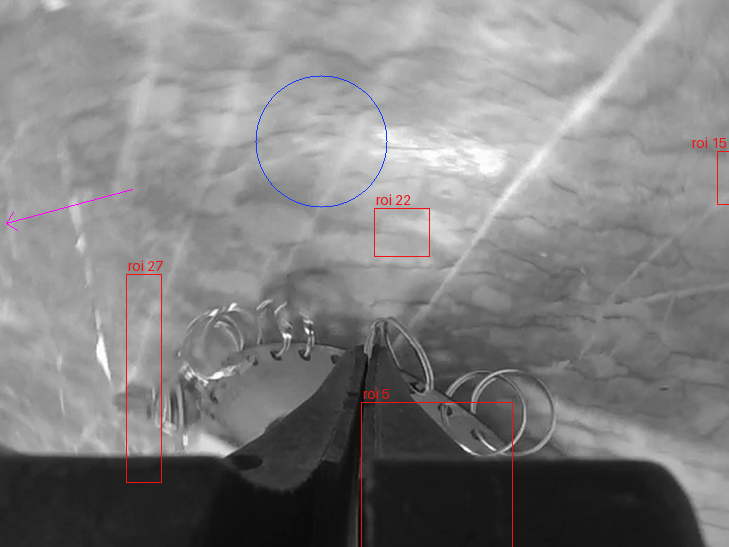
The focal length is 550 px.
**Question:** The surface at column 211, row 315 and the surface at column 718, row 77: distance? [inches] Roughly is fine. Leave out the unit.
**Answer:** 6

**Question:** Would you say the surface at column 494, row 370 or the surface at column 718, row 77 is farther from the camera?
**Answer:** surface at column 494, row 370

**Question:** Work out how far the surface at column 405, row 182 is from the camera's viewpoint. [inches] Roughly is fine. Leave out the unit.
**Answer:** 6

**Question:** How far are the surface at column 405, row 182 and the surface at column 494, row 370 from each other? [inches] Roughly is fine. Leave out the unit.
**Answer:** 2

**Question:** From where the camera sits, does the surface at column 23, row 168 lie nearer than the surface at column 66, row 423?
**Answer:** Yes.

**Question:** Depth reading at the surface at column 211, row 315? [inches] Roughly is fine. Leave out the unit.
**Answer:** 8

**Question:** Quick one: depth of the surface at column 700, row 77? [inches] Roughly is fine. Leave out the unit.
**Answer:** 4

